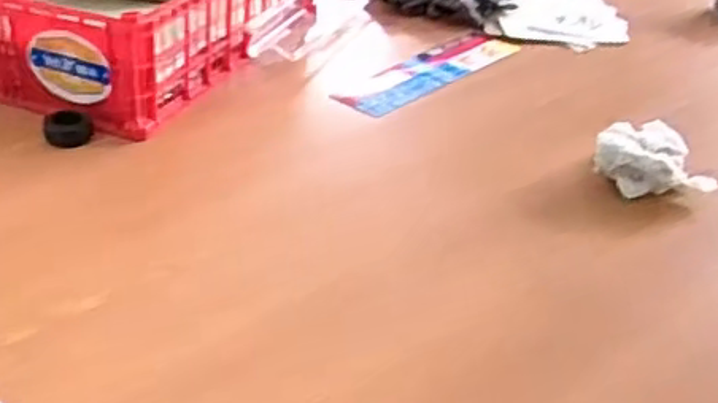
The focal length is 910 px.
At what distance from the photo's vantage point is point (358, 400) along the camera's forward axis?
0.65m

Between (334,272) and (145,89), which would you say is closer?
(334,272)

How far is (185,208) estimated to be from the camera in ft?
2.68

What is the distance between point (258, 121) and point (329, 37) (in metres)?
0.25

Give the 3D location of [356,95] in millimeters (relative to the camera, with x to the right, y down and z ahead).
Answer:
(-3, -121, 1047)

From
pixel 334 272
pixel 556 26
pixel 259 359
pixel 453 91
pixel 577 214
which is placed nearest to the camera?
pixel 259 359

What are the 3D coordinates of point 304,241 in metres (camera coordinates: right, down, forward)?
(-0.049, 0.036, 0.808)

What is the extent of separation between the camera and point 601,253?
819 mm

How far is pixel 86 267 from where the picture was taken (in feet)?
2.35

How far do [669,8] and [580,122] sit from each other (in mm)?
410

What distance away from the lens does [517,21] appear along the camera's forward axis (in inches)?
47.26

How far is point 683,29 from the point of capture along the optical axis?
1.28 metres

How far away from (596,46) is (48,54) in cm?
66.9

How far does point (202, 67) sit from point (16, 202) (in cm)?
32.9

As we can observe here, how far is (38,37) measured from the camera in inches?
36.46

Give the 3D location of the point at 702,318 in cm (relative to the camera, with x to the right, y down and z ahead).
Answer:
(26.7, 9.2, 74.7)

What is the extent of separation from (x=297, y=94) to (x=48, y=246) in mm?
413

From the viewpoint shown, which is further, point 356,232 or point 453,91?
point 453,91

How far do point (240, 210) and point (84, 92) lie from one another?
0.759ft

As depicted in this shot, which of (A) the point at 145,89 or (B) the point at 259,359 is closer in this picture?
(B) the point at 259,359

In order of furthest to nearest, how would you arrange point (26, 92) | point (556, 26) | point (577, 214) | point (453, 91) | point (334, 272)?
point (556, 26), point (453, 91), point (26, 92), point (577, 214), point (334, 272)

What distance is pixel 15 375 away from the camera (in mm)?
615

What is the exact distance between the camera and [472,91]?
41.87 inches
